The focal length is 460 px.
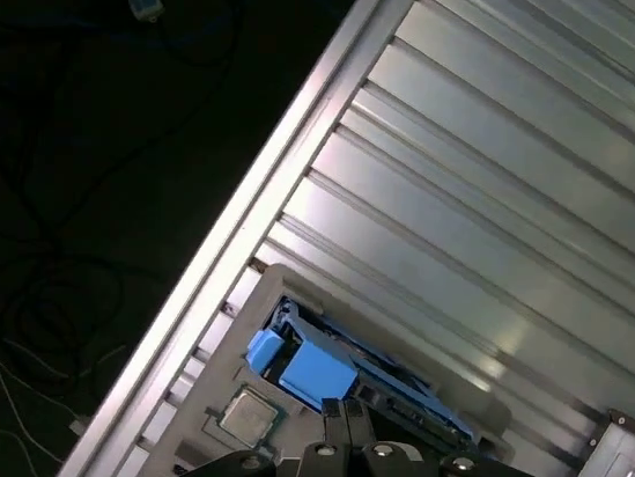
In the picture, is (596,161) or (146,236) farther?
(146,236)

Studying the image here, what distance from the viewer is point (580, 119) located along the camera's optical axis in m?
0.35

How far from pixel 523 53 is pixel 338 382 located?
0.30 m

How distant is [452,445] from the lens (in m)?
0.19

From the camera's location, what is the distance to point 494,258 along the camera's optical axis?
0.35 metres

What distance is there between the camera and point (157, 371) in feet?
1.11

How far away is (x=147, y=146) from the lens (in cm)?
114.8

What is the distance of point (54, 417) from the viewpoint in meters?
1.16

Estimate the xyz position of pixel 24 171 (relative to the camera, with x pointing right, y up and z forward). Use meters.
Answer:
(-0.733, 0.167, 1.131)

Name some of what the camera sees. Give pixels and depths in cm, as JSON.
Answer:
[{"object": "square chip", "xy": [246, 413], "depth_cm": 32.2}, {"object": "pale grey holder", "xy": [277, 290], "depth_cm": 33.0}, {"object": "disk", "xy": [326, 368], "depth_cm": 18.6}]

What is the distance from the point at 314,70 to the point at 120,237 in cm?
95.1

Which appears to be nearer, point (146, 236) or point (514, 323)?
point (514, 323)

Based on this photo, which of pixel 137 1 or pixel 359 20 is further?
pixel 137 1

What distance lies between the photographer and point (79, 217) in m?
1.14

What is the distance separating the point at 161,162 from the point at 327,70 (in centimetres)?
90.3

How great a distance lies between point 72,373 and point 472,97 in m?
1.19

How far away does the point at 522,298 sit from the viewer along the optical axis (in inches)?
13.86

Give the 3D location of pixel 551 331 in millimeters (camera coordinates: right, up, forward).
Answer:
(181, -72, 353)
